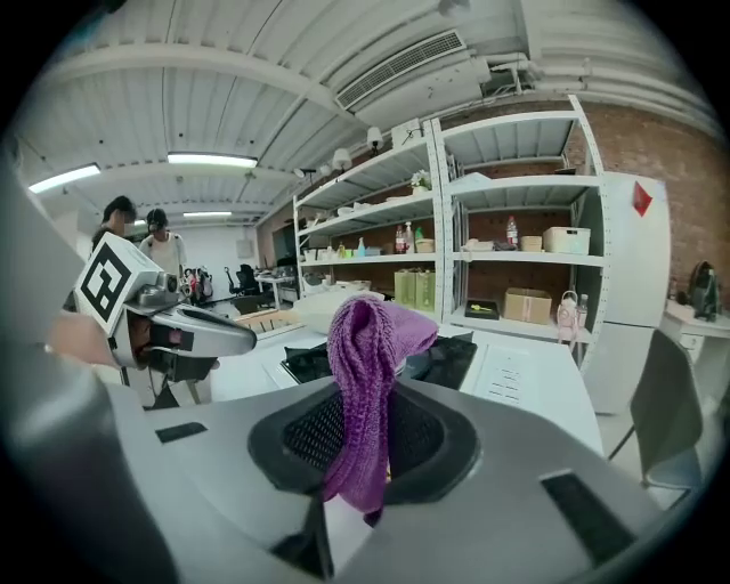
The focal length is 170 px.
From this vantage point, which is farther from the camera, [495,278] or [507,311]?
[495,278]

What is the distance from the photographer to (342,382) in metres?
0.084

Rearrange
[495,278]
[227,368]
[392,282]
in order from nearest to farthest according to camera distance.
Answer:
1. [227,368]
2. [495,278]
3. [392,282]

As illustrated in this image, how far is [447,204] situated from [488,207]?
605 millimetres

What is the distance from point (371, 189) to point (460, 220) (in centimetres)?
114.9

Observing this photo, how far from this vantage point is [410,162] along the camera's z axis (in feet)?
4.215

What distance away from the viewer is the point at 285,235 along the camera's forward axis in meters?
2.872

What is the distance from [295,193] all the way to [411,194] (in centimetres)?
266.4

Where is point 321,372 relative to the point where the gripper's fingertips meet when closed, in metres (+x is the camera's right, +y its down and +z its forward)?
(-0.050, 0.049, 0.099)

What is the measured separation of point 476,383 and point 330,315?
0.357 m

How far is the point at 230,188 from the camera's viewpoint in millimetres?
2998

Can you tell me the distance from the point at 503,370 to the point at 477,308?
1133 millimetres

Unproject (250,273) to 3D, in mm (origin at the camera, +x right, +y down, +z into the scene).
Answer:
(-2664, -443, 3545)

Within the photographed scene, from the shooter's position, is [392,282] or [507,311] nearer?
[507,311]

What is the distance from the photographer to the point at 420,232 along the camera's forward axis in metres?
1.389

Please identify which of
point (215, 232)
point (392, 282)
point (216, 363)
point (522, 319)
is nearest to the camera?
point (216, 363)

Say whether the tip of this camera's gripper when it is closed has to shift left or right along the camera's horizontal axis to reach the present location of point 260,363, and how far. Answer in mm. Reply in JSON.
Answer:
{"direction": "left", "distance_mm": 247}

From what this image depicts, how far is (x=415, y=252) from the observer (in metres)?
1.321

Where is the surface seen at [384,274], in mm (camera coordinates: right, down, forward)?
(244, -229, 2172)

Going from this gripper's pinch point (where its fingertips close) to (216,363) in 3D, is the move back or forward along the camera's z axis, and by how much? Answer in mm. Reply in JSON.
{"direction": "forward", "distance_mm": 57}

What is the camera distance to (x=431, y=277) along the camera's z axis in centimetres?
118.1

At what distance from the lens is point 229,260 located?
4.685 meters

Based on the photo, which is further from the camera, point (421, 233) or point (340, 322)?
point (421, 233)

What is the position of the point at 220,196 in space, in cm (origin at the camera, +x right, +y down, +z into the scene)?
(-357.5, -236.0, 318.3)

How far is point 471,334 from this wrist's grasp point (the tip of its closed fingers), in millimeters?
209

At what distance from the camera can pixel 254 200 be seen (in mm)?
3940

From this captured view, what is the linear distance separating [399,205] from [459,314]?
91.2 centimetres
